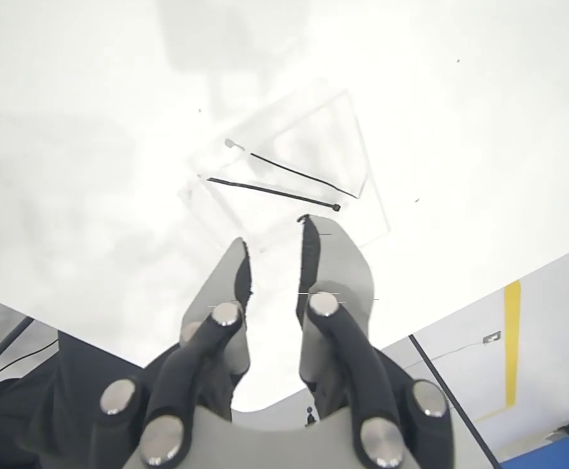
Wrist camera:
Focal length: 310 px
**the depth at the spot at (x=292, y=22)?**
Maybe 14.5 centimetres.

**the depth at the spot at (x=484, y=168)?**
Maybe 22.4 centimetres.

**the depth at the spot at (x=149, y=20)?**
Maybe 13.1 centimetres.

